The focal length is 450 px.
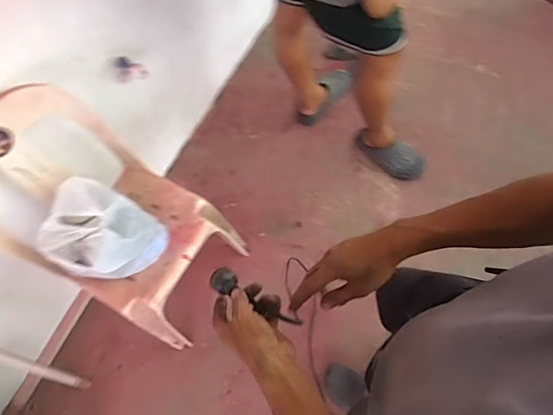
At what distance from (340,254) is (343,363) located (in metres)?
0.906

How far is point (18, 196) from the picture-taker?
1119 millimetres

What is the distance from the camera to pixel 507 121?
178.2 centimetres

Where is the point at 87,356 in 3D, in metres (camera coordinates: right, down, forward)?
(-0.612, 0.480, 1.473)

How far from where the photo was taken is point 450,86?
1870mm

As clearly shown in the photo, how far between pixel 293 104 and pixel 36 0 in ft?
3.140

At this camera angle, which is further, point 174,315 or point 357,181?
point 357,181

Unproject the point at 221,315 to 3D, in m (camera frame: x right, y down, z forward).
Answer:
(-0.080, 0.157, 0.659)

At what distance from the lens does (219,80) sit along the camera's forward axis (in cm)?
182.3

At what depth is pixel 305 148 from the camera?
177.1 centimetres

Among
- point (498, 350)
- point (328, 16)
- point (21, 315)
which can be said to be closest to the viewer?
point (498, 350)

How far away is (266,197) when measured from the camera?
170.5cm

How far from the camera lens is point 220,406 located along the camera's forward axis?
4.651 feet

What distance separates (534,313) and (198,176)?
1.519 m

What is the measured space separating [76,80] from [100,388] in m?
0.954

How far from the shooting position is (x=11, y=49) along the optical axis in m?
1.060

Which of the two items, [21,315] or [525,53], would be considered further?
[525,53]

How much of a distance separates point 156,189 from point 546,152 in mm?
1449

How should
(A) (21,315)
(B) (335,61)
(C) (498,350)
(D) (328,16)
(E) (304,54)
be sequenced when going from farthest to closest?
(B) (335,61) > (E) (304,54) > (A) (21,315) > (D) (328,16) > (C) (498,350)

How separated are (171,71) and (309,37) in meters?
0.503

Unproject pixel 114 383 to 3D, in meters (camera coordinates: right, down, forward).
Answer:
(-0.522, 0.566, 1.468)

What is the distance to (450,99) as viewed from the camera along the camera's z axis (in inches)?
72.29

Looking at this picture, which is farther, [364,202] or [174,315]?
[364,202]
